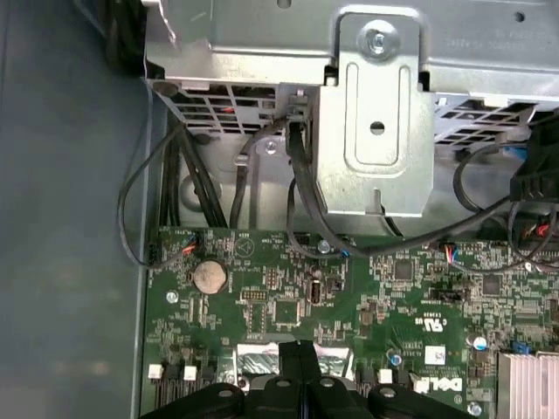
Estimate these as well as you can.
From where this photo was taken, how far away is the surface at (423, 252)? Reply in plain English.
The surface at (423, 252) appears at a camera distance of 22.3 centimeters.
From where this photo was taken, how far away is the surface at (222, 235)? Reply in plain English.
The surface at (222, 235) appears at a camera distance of 22.1 centimeters.
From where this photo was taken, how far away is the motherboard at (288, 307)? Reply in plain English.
The motherboard at (288, 307) appears at a camera distance of 21.9 centimeters.
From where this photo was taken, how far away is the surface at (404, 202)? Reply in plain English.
The surface at (404, 202) appears at a camera distance of 14.1 centimeters.
